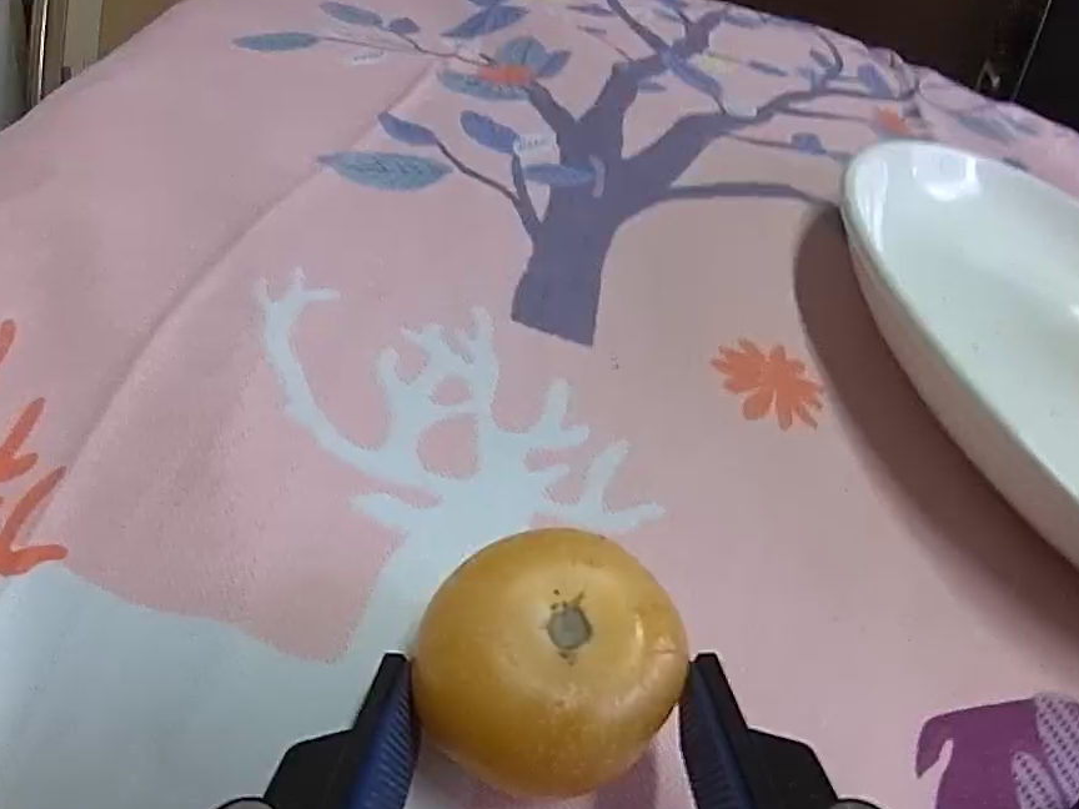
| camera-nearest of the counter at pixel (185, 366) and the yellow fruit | yellow fruit |
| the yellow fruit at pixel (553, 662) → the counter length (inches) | 5 |
